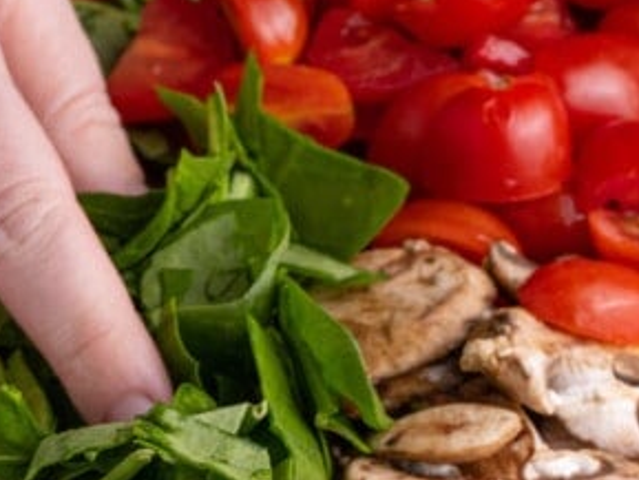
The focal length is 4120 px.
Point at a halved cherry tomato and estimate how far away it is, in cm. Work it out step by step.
Pixel: (494, 140)
Edges: (414, 178), (564, 116)
Size in pixels = √((564 - 414)² + (178 - 116)²) = 162 px
True size ≈ 2.8 cm
Depth = focal length × true size / size in pixels = 4120 × 2.8 / 162 = 71.2 cm
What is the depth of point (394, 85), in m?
0.752
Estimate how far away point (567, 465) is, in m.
0.669
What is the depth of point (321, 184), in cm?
71.0
